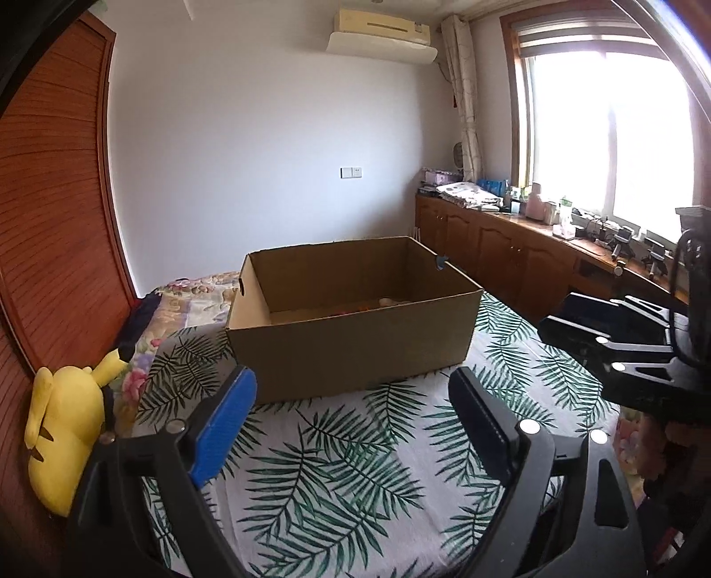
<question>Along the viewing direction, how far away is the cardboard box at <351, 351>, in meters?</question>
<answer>I'd estimate 0.302 m.</answer>
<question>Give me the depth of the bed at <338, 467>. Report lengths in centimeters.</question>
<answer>Approximately 24.1 cm.</answer>
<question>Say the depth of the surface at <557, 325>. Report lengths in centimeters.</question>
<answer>Somewhere near 13.7 cm.</answer>
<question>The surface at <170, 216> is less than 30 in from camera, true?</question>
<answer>no</answer>
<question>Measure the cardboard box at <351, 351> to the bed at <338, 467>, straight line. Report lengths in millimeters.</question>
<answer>Approximately 130 mm.</answer>
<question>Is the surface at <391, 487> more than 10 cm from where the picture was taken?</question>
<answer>yes</answer>
